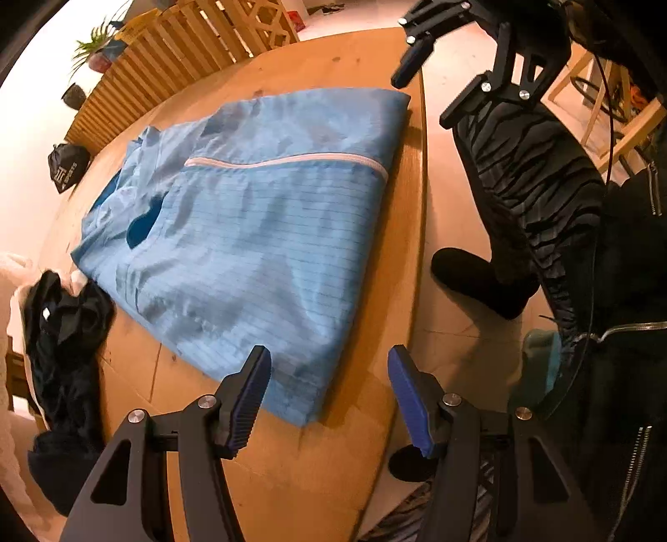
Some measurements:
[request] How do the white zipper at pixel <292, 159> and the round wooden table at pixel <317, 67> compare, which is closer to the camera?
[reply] the white zipper
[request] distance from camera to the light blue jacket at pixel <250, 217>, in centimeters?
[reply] 16.9 cm
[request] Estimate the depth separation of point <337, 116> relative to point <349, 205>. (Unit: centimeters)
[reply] 3.4 cm
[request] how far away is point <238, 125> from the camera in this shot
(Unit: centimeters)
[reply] 21.7 cm
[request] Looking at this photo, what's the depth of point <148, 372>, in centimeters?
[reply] 18.4 cm
